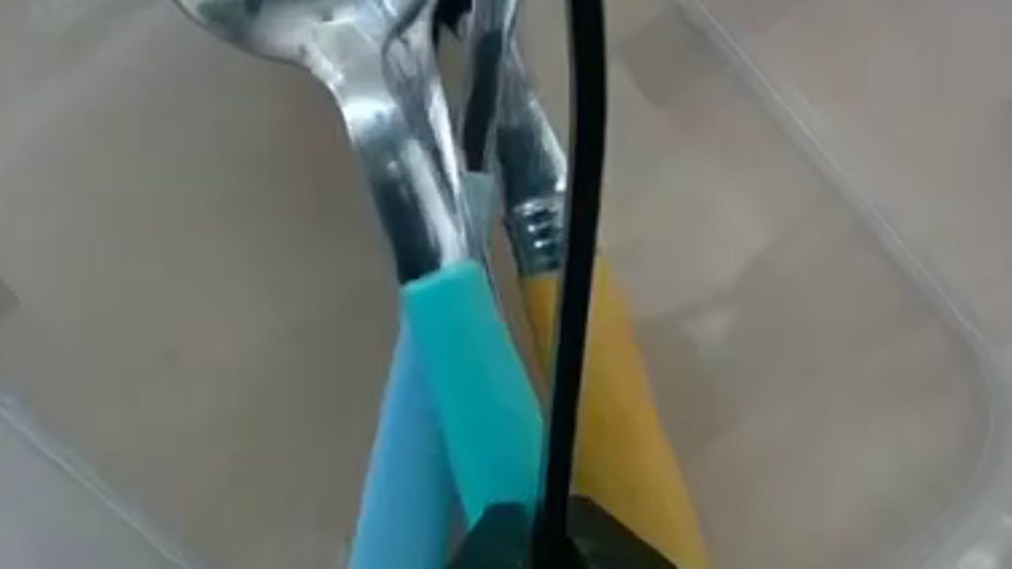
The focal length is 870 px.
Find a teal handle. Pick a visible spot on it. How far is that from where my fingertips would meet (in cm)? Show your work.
Where the fingertips would meet: at (528, 535), depth ≈ 11.0 cm
Teal handle: at (473, 366), depth ≈ 10.9 cm
Forward = object depth - fingertip depth = 10.9 - 11.0 = -0.1 cm
Right of the fingertips ≈ -0.7 cm
Down from the fingertips ≈ -2.1 cm
Straight-line distance = √(forward² + right² + down²) = √((-0.1)² + (-0.7)² + (-2.1)²) = 2.2 cm
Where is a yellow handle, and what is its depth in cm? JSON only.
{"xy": [629, 479], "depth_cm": 12.0}
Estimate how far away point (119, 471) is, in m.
0.14
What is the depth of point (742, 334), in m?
0.14
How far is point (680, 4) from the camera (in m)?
0.13
